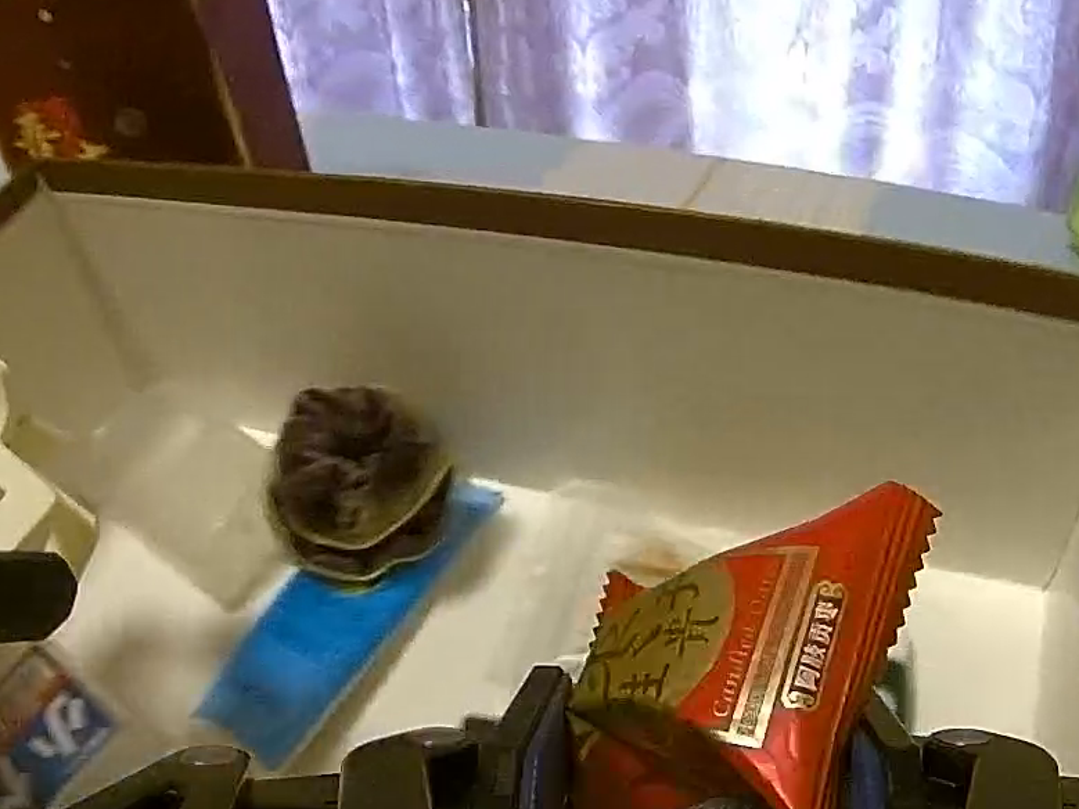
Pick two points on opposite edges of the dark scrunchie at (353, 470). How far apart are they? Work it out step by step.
True span ≈ 5.9 cm
Edge pixels: (337, 585), (382, 389)
Apparent span = √((382 − 337)² + (585 − 389)²) = 201 px
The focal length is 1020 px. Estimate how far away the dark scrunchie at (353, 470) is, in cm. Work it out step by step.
Distance from the camera = focal length × true span ÷ apparent span = 1020 × 5.9 ÷ 201 = 29.9 cm
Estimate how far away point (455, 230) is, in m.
0.257
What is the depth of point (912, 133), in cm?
125.9
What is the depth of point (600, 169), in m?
0.431
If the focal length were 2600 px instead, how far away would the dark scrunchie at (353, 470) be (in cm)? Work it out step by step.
Distance from the camera = focal length × true span ÷ apparent span = 2600 × 5.9 ÷ 201 = 76.3 cm
